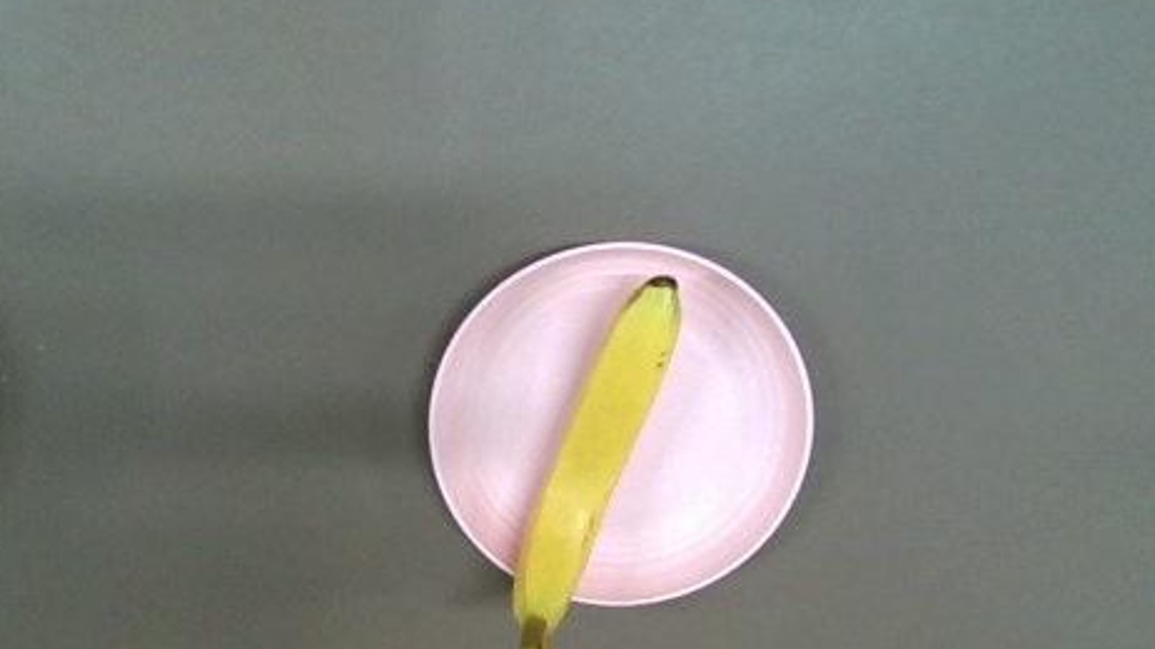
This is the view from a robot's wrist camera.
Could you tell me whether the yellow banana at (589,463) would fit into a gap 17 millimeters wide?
no
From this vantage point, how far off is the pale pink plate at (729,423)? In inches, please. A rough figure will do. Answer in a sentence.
The z-distance from the camera to the pale pink plate at (729,423) is 20 inches.
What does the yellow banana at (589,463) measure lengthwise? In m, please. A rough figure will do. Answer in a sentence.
Judging from the image, the yellow banana at (589,463) is about 0.19 meters long.
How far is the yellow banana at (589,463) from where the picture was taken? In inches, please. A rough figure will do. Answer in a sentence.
Along the camera's viewing axis, the yellow banana at (589,463) is 19 inches out.
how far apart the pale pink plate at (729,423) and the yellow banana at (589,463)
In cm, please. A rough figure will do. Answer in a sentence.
The distance of the pale pink plate at (729,423) from the yellow banana at (589,463) is about 8 centimeters.
